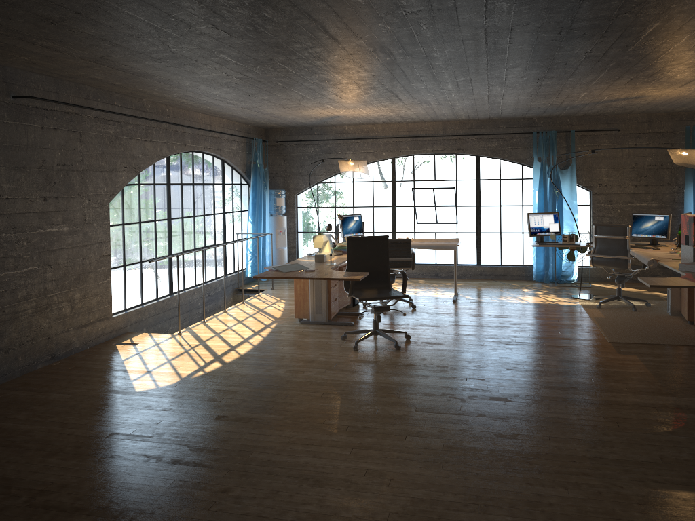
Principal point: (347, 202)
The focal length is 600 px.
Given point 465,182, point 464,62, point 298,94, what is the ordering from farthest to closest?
point 465,182, point 298,94, point 464,62

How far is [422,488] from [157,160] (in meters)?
5.09

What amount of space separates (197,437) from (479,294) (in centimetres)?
535

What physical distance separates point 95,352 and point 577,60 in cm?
500

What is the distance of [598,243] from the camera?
724 cm

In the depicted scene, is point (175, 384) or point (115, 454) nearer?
point (115, 454)

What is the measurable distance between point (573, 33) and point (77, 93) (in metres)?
4.35

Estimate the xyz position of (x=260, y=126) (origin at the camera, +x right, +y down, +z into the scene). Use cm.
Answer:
(-144, -125, 986)

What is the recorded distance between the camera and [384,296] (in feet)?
18.4

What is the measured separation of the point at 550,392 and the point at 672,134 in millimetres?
6020

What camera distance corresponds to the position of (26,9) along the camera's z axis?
3308mm

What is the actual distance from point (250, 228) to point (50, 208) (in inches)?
168

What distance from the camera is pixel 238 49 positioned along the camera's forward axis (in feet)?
14.3

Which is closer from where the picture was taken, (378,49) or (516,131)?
(378,49)

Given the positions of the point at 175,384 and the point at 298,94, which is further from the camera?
the point at 298,94

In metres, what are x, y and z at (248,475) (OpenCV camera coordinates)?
(-0.52, 1.44, 3.15)

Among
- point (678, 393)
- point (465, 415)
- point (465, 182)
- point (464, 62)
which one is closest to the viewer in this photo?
point (465, 415)

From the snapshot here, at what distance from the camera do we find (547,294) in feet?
26.7

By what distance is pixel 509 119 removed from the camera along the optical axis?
9308mm

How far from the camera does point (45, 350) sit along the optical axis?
17.0 ft

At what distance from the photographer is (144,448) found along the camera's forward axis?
3495 mm

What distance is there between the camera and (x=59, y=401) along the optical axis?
4.31 meters

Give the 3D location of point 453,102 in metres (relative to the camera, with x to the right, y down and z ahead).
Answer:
(1.30, -1.22, 7.36)
